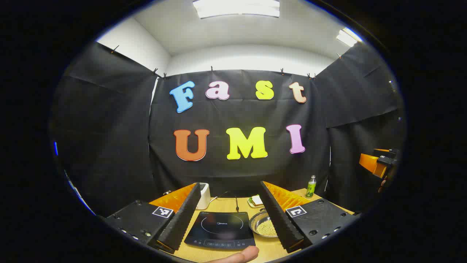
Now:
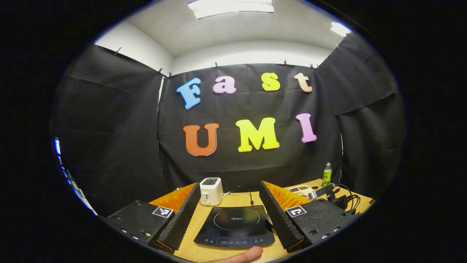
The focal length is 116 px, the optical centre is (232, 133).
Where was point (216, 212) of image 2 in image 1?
[203, 216]
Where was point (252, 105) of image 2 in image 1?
[244, 113]
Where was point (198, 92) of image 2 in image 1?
[191, 97]
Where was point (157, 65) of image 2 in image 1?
[153, 65]
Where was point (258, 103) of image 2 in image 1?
[249, 112]
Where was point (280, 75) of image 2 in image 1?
[274, 84]
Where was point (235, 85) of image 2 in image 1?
[228, 91]
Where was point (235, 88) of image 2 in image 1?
[229, 95]
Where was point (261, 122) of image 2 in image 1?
[251, 131]
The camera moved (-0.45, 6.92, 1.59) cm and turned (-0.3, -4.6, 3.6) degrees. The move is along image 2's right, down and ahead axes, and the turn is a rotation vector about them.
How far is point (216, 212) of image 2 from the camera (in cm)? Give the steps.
Match in image 1: (203, 216)
Lens distortion: too large to triangulate
Estimated depth ≈ 46.9 cm
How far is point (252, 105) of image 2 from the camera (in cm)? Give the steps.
Match in image 1: (244, 113)
Lens distortion: too large to triangulate
Estimated depth ≈ 103.4 cm
